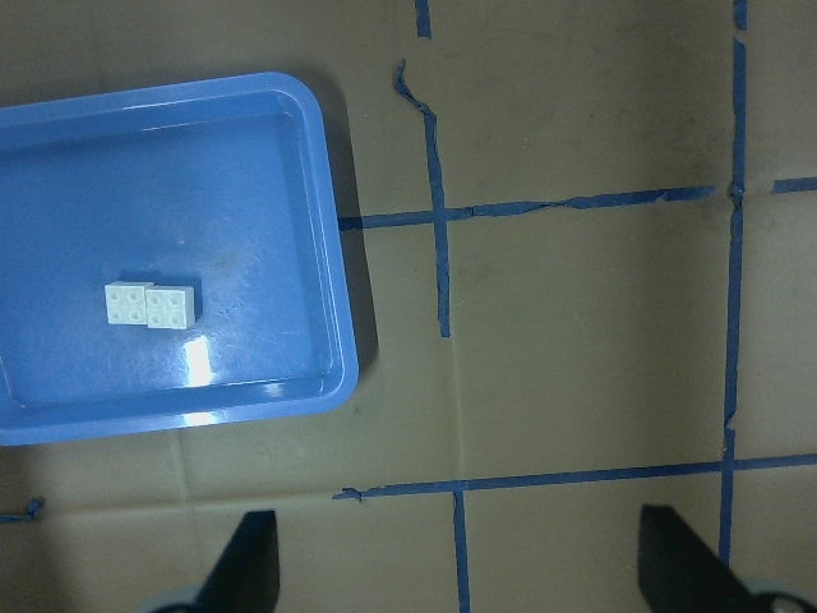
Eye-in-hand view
Camera distance of the white block located at <171, 309> in m? Number only.
0.477
Grasp planning: width of the white block located at <171, 309> in m? Number only.
0.036
The blue tray located at <188, 184> is how far from the camera in m? Number only.
0.475
Report the point-to-point distance between the white block located at <171, 309> and the blue tray located at <188, 184>. Measure in m. Number only.
0.101
